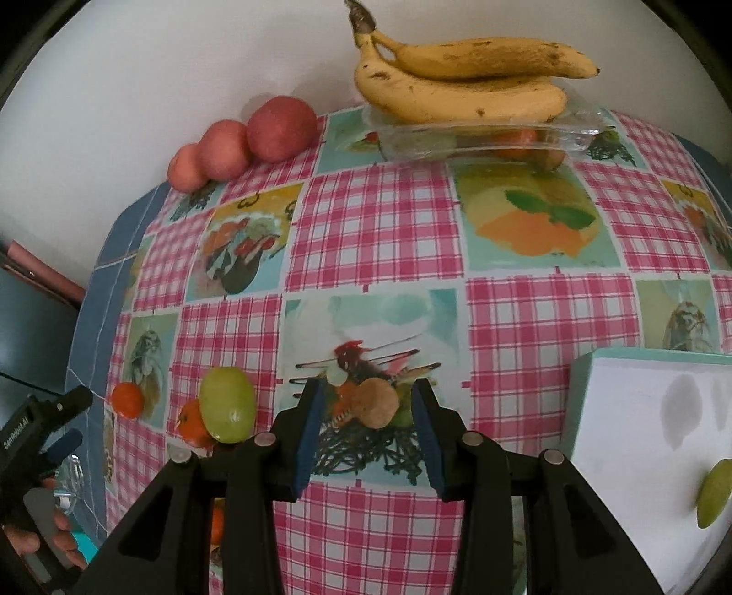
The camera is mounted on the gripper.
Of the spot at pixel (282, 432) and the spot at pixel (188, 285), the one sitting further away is the spot at pixel (188, 285).
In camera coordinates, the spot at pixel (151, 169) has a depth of 35 centimetres.
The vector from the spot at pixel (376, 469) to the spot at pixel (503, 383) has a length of 9 centimetres.
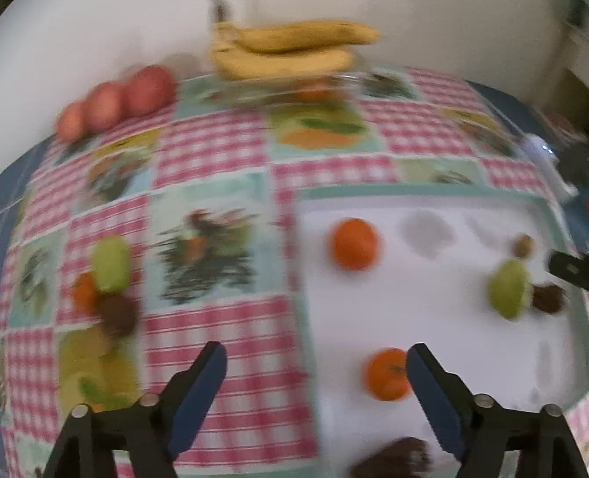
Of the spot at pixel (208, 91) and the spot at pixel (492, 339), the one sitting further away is the spot at pixel (208, 91).
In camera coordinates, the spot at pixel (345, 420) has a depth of 15 centimetres.
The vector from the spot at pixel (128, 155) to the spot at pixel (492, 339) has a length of 43 centimetres.
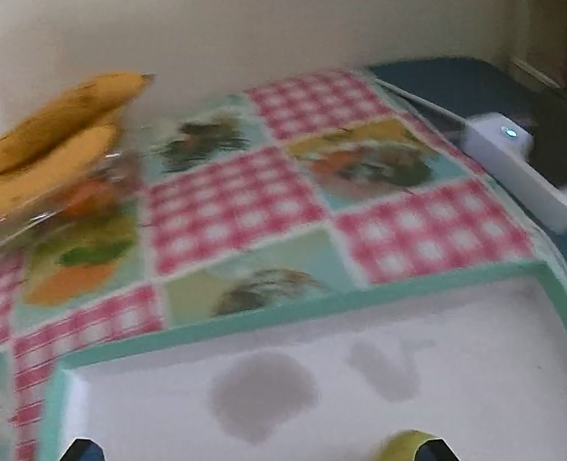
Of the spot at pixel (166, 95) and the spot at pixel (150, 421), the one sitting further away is the spot at pixel (166, 95).
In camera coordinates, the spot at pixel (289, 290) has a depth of 24 centimetres.
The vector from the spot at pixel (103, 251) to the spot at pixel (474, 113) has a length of 37 centimetres.
